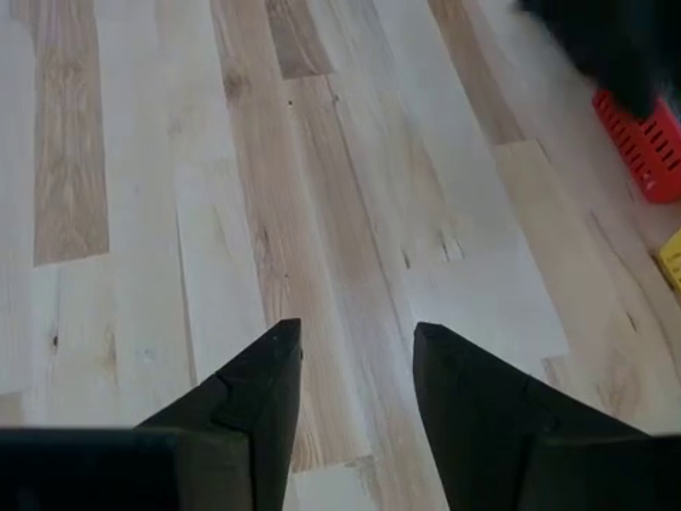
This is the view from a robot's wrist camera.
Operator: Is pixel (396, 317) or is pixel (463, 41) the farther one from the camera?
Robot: Pixel (463, 41)
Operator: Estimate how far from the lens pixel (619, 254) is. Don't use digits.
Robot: Thirty-one centimetres
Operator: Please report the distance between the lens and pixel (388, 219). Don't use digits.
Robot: Thirty-one centimetres
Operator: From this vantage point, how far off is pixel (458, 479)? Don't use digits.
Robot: Eight centimetres
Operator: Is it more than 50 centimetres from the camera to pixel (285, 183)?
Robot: No
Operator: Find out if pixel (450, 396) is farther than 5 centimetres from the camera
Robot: Yes
